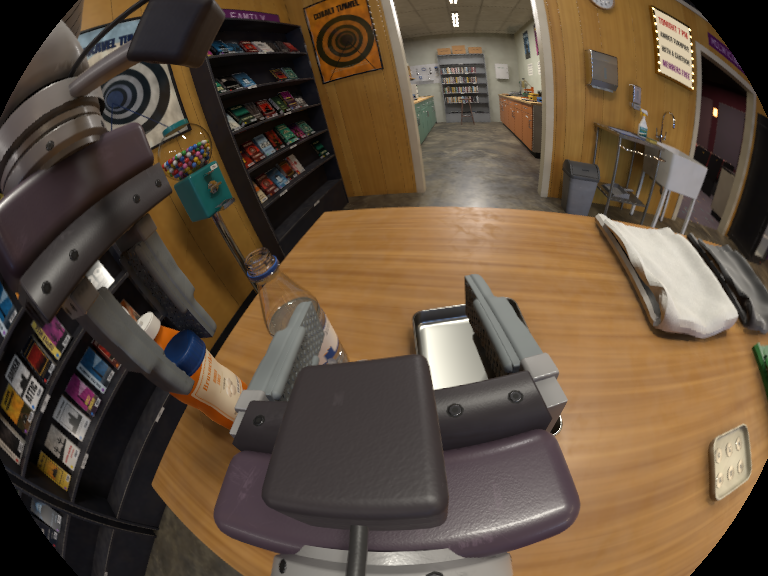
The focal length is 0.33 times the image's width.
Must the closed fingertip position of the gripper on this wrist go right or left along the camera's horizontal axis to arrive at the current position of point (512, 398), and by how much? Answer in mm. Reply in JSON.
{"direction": "right", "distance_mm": 32}

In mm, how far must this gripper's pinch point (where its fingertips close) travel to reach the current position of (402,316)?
227

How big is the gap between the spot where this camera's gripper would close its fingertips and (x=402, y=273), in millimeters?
298

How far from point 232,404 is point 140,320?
157mm

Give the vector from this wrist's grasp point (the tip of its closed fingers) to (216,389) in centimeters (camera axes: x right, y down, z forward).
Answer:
(-20.7, 11.1, 8.6)

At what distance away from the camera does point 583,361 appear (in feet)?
0.842

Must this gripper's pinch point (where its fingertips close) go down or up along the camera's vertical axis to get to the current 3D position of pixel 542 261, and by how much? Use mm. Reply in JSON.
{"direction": "up", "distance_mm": 61}

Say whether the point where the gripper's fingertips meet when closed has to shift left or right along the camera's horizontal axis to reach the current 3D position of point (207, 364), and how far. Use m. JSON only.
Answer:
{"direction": "left", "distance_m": 0.216}

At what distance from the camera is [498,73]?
15.100ft

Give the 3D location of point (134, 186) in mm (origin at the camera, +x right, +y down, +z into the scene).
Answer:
(-117, -48, 70)

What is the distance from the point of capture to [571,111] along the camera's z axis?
1423mm

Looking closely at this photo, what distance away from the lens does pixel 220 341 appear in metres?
1.414

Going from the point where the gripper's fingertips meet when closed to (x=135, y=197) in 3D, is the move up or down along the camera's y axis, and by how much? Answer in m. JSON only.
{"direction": "up", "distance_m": 0.054}

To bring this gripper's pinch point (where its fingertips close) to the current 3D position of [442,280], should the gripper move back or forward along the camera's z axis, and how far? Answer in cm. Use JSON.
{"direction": "forward", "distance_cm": 26.2}

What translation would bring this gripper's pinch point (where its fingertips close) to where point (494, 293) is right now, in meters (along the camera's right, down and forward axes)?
(0.172, -0.003, 0.219)

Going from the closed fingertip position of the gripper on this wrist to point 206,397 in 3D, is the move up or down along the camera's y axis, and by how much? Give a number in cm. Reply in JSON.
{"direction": "down", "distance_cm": 11.5}

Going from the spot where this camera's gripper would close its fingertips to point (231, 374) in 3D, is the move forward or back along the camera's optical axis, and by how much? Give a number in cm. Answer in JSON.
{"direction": "forward", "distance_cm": 13.5}

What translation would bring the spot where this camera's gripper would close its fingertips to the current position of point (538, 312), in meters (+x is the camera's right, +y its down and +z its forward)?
(0.229, 0.025, 0.174)

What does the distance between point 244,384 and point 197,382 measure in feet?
0.358

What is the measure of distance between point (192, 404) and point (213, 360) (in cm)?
6.7
